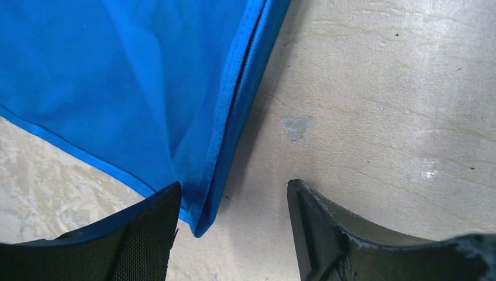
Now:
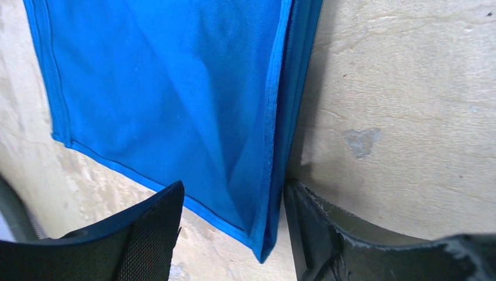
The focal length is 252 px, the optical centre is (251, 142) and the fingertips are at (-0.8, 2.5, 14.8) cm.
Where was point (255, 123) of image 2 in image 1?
[204, 103]
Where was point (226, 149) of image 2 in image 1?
[171, 127]
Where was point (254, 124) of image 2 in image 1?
[204, 104]
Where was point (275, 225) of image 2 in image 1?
[216, 204]
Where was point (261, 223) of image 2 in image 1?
[201, 200]
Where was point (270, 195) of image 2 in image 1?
[214, 175]
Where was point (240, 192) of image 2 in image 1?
[182, 170]
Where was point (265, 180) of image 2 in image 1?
[211, 159]
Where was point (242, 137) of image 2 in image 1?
[189, 116]
